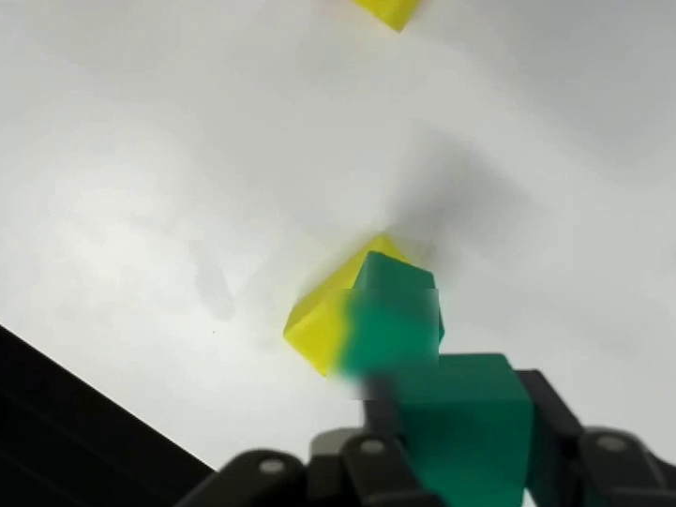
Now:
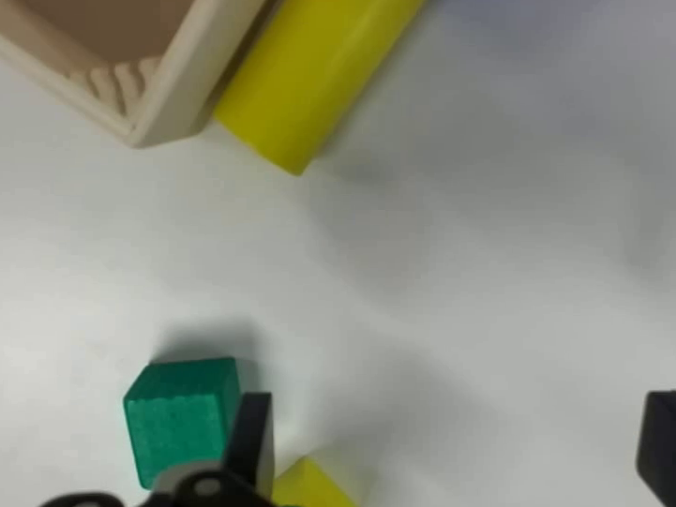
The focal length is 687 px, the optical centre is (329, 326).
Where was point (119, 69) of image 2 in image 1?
out of view
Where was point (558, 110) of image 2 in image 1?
out of view
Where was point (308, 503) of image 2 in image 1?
[387, 257]
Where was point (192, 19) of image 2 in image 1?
out of view
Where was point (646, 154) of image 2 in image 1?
out of view
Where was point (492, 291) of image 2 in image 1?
[528, 100]
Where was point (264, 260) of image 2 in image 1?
[357, 75]
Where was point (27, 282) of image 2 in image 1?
[182, 95]
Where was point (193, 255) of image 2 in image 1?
[305, 72]
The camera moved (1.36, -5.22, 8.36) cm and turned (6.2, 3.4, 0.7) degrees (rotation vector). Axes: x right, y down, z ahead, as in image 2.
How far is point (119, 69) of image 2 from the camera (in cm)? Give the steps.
Same point in image 1: out of view, so can't triangulate
Depth ≈ 13.9 cm
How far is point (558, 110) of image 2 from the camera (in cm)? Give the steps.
Same point in image 1: out of view, so can't triangulate
Depth ≈ 19.7 cm
